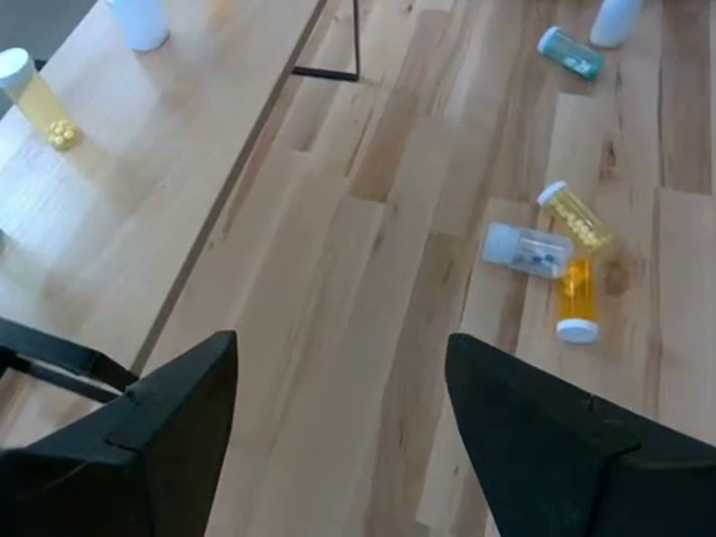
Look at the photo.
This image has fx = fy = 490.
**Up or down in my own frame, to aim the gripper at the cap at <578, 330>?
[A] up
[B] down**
[B] down

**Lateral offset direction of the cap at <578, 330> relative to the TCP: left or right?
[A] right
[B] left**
[A] right

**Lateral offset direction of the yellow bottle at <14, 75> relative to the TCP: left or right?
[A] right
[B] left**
[B] left

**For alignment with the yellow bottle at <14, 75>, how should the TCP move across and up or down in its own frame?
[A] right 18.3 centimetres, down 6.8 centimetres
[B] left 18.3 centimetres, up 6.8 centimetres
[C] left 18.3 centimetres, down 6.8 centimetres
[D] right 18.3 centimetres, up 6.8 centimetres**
[B] left 18.3 centimetres, up 6.8 centimetres

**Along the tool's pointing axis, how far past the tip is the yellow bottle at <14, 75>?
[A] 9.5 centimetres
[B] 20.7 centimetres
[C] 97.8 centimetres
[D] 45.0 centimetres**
[B] 20.7 centimetres

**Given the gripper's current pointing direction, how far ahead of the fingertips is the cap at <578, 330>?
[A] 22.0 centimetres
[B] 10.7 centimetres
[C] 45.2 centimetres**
[A] 22.0 centimetres

